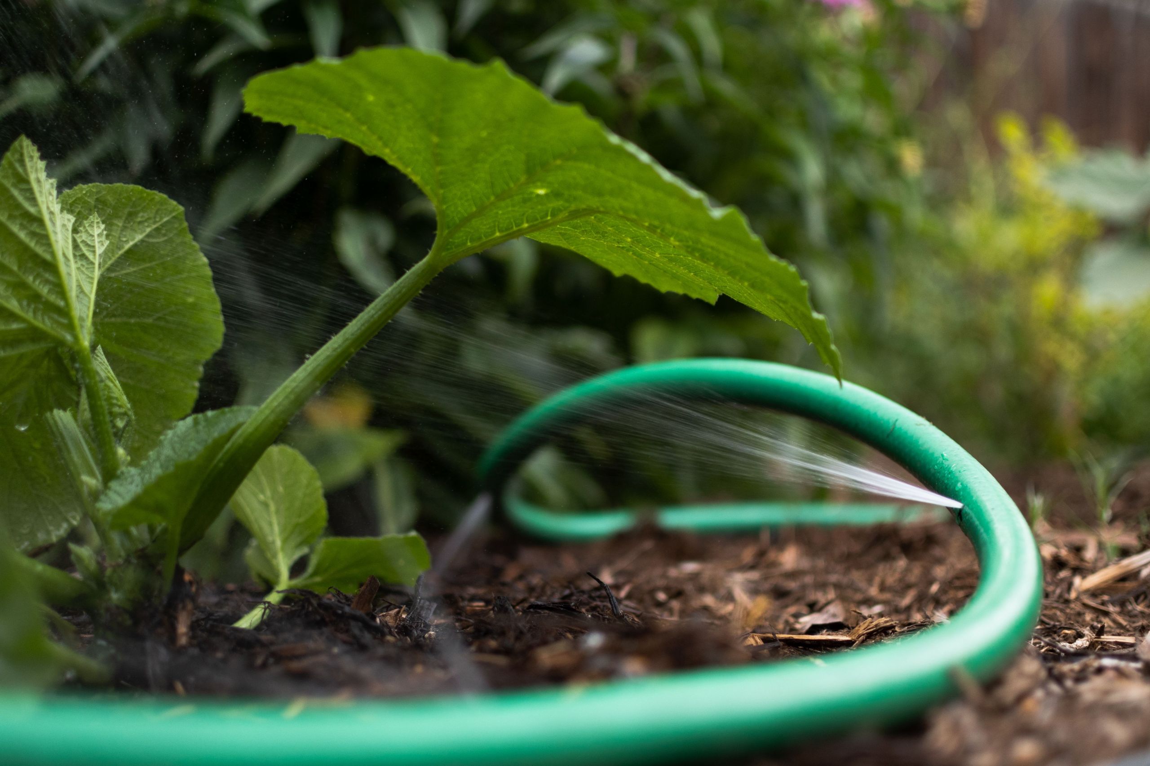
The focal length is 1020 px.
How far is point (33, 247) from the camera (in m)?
0.270
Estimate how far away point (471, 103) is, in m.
0.259
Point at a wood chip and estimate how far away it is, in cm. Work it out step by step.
Position in the image: (807, 638)
Opposite edges: (751, 635), (853, 641)
Size in pixels = √((853 − 751)² + (641 − 635)²) = 102 px
Real size ≈ 3.3 cm
Distance from the camera = focal length × real size / size in pixels = 1020 × 3.3 / 102 = 33.0 cm
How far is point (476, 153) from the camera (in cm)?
27.4
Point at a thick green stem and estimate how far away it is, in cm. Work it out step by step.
Position in the image: (297, 399)
Opposite edges: (179, 547), (437, 240)
Size in pixels = √((437 − 179)² + (547 − 240)²) = 401 px
Real size ≈ 11.0 cm
Distance from the camera = focal length × real size / size in pixels = 1020 × 11.0 / 401 = 28.0 cm
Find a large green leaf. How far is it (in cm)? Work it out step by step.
Position in the image: (534, 177)
Opposite edges: (258, 76), (837, 352)
Size in pixels = √((837 − 258)² + (352 − 76)²) = 641 px
Real size ≈ 17.1 cm
Distance from the camera = focal length × real size / size in pixels = 1020 × 17.1 / 641 = 27.2 cm
